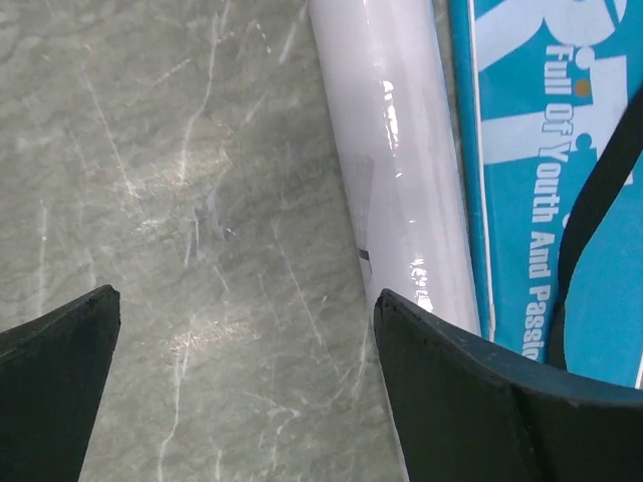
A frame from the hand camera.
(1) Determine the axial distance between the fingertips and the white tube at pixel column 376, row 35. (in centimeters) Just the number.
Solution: 15.2
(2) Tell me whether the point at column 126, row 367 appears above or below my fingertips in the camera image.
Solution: below
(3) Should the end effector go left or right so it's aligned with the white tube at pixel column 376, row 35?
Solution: right
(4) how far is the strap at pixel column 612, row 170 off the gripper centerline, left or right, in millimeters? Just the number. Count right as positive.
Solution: +231
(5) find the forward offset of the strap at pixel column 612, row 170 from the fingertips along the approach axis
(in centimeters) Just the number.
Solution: 13.4
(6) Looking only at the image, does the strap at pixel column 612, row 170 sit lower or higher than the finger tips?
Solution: higher
